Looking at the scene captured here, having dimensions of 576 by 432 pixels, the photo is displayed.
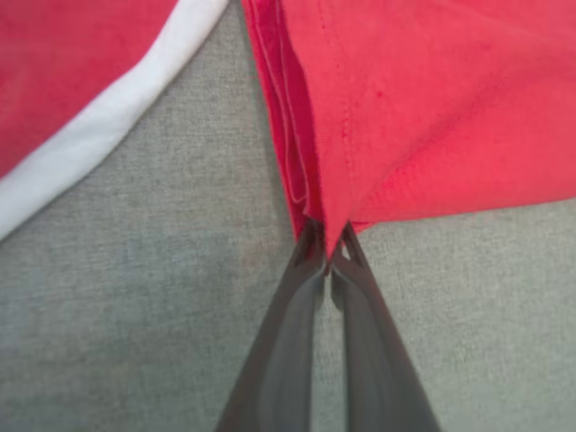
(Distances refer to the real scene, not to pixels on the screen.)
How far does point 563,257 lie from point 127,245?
20.0cm

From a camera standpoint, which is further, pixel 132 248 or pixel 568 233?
pixel 568 233

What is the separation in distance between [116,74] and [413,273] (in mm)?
131

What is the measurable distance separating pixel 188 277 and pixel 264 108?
0.069 m

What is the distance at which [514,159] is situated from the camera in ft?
0.440

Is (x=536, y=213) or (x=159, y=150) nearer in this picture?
(x=159, y=150)

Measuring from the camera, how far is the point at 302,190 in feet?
0.350

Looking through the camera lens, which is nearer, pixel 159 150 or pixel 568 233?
pixel 159 150

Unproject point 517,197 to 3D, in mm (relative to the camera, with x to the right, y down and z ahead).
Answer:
(114, -9, 131)

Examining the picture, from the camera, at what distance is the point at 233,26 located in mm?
115

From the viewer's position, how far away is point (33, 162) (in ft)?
0.298

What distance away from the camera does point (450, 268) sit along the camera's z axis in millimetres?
123

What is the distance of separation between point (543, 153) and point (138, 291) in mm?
197

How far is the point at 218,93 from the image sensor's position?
0.112 metres

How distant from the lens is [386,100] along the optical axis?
0.122 metres

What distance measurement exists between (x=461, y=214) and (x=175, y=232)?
120 mm

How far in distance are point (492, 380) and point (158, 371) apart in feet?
0.469

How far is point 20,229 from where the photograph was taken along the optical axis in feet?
0.324

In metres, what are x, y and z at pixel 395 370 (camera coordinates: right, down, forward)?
(0.021, 0.030, 0.056)

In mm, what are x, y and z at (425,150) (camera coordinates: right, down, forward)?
(63, -30, 126)

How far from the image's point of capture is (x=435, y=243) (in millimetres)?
122
